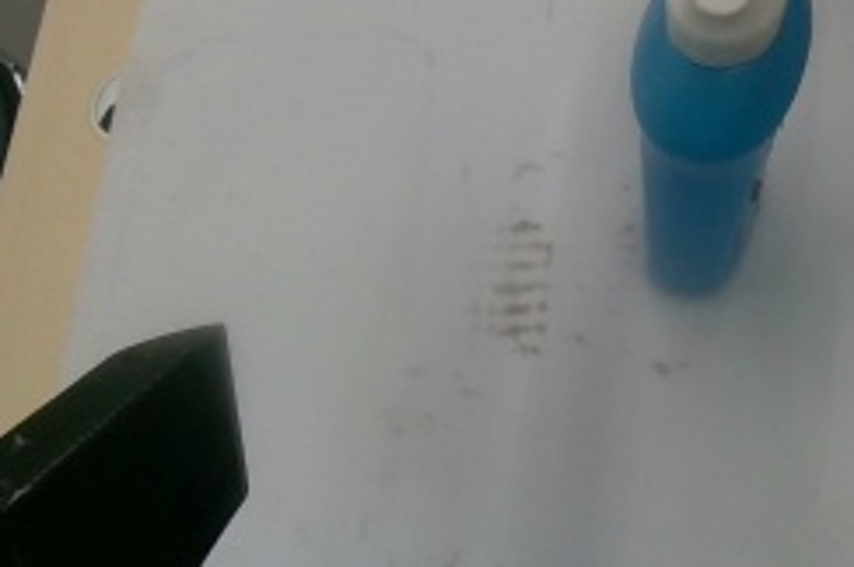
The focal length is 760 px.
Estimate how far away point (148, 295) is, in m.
0.440
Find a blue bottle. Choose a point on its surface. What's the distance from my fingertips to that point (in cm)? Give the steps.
Where the fingertips would meet: at (583, 380), depth ~ 11.4 cm
Blue bottle: at (726, 22), depth ~ 19.9 cm
Forward = object depth - fingertip depth = 19.9 - 11.4 = 8.5 cm
Right of the fingertips ~ 4.5 cm
Down from the fingertips ~ -8.8 cm
Straight-line distance = sqrt(forward**2 + right**2 + down**2) = sqrt(8.5**2 + 4.5**2 + (-8.8)**2) = 13.0 cm
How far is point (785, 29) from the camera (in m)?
0.214
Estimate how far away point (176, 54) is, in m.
0.474
